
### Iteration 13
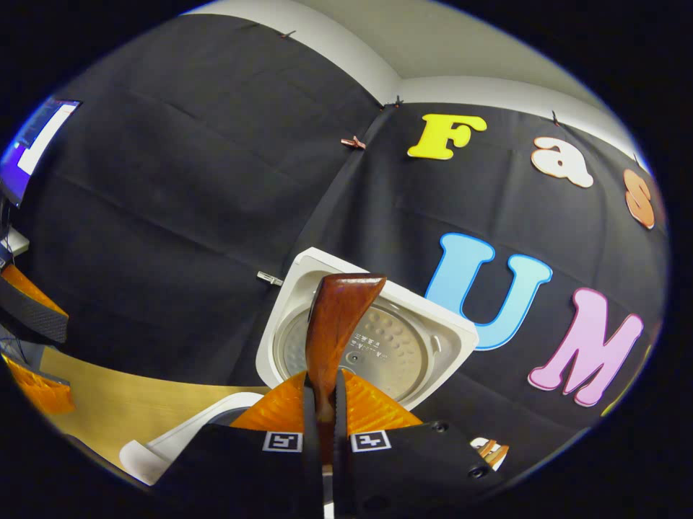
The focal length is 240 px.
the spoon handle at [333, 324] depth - 10 centimetres.
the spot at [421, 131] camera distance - 76 centimetres.

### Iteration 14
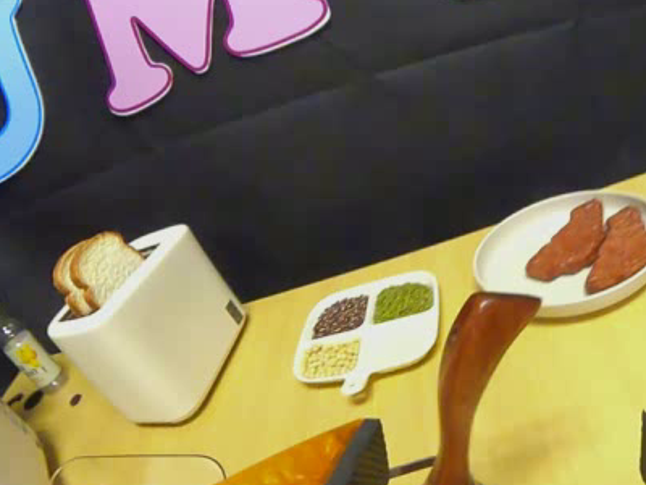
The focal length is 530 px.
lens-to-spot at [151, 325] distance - 52 centimetres.

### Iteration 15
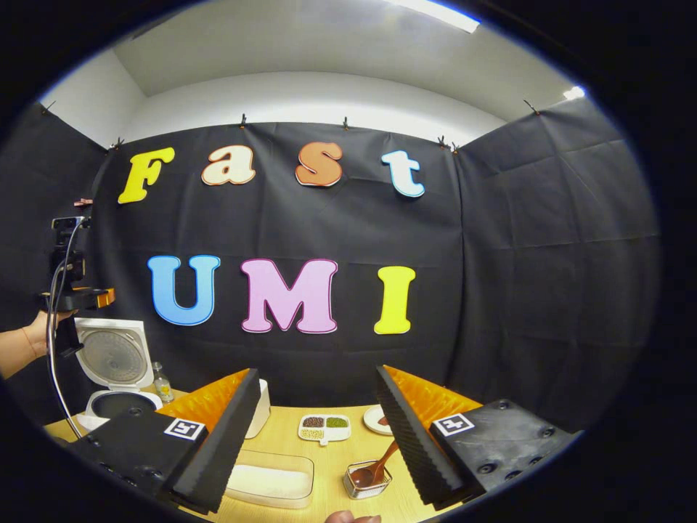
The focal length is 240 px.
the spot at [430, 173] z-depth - 106 centimetres.
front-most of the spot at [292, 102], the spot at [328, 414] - The spot at [328, 414].
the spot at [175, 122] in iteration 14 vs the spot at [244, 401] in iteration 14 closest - The spot at [244, 401] in iteration 14.
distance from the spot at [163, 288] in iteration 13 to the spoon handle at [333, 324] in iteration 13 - 83 centimetres.
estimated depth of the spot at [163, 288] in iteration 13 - 63 centimetres.
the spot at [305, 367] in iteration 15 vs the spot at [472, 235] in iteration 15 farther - The spot at [472, 235] in iteration 15.
